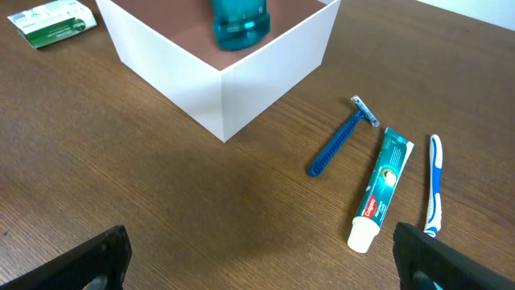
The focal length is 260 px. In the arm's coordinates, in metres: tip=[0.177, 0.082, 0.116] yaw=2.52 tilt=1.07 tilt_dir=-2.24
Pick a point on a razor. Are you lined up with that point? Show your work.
Razor: pixel (364, 113)
Spot straight below the gripper: below the image
Offset right in the image ≈ 0.136 m
Offset up in the image ≈ 0.183 m
Image right, in the arm's axes = (cos(yaw), sin(yaw)) = (cos(2.52), sin(2.52)) = (-0.813, 0.582)
Image up, in the arm's axes = (-sin(yaw), cos(yaw)) = (-0.582, -0.813)
Move = offset right * image right + offset up * image up = 0.136 * (-0.813, 0.582) + 0.183 * (-0.582, -0.813) = (-0.217, -0.070) m
Target = tip + move = (0.177, 0.082) + (-0.217, -0.070) = (-0.040, 0.012) m
Length of the move = sqrt((-0.217)^2 + (-0.070)^2) = 0.228 m
Lined up (within 0.02 m)? 0.228 >= 0.02, so no
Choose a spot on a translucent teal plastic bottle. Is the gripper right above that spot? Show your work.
Translucent teal plastic bottle: pixel (242, 15)
Spot straight below the gripper: below the image
Offset right in the image ≈ -0.012 m
Offset up in the image ≈ 0.310 m
Image right, in the arm's axes = (cos(yaw), sin(yaw)) = (cos(2.52), sin(2.52)) = (-0.813, 0.582)
Image up, in the arm's axes = (-sin(yaw), cos(yaw)) = (-0.582, -0.813)
Move = offset right * image right + offset up * image up = -0.012 * (-0.813, 0.582) + 0.310 * (-0.582, -0.813) = (-0.171, -0.259) m
Target = tip + move = (0.177, 0.082) + (-0.171, -0.259) = (0.006, -0.177) m
Length of the move = sqrt((-0.171)^2 + (-0.259)^2) = 0.310 m
Lined up (within 0.02 m)? 0.310 >= 0.02, so no
